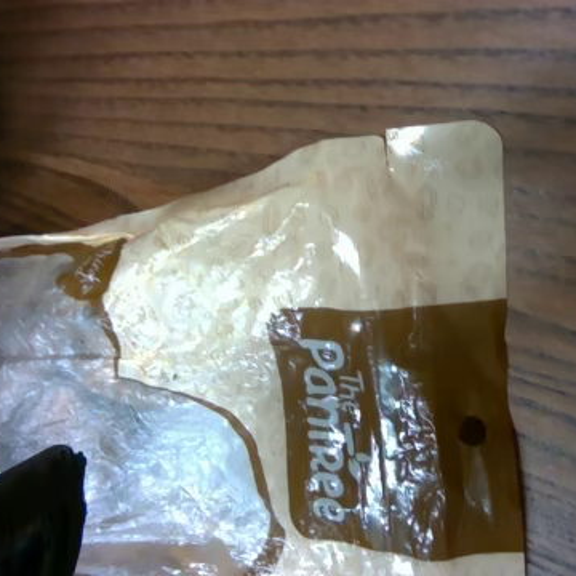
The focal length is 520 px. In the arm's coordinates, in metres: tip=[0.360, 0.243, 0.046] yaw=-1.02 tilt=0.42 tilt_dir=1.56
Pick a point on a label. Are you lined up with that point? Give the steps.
Label: pixel (404, 474)
Going straight down, the gripper lands at: (415, 389)
Offset right in the image ≈ -0.002 m
Offset up in the image ≈ -0.025 m
Image right, in the arm's axes = (cos(yaw), sin(yaw)) = (cos(-1.02), sin(-1.02)) = (0.523, -0.852)
Image up, in the arm's axes = (-sin(yaw), cos(yaw)) = (0.852, 0.523)
Move = offset right × image right + offset up × image up = -0.002 × (0.523, -0.852) + (-0.025) × (0.852, 0.523) = (-0.022, -0.011) m
New position = tip + move = (0.360, 0.243) + (-0.022, -0.011) = (0.338, 0.232) m
Length of the move = √((-0.022)² + (-0.011)²) = 0.025 m
Lined up (within 0.02 m)? 0.025 ≥ 0.02, so no
